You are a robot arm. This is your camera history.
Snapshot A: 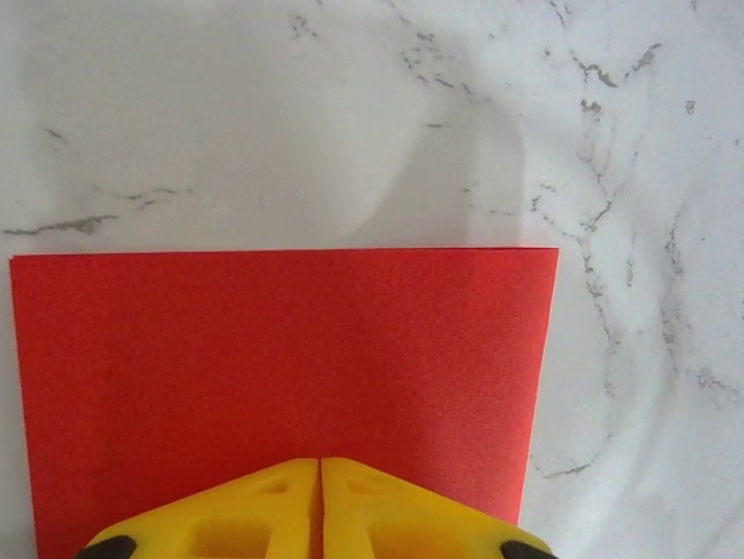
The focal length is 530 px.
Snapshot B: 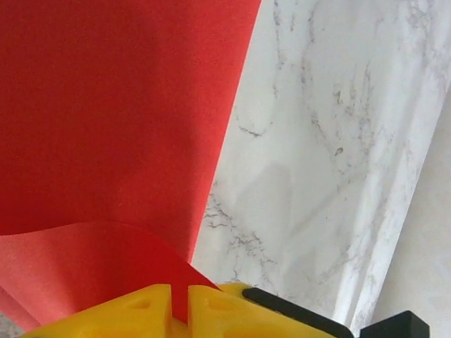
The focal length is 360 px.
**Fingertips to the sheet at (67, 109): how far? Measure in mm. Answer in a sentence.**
The fingertips are 57 mm from the sheet at (67, 109).

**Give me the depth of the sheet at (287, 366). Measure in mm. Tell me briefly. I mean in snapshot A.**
About 83 mm.

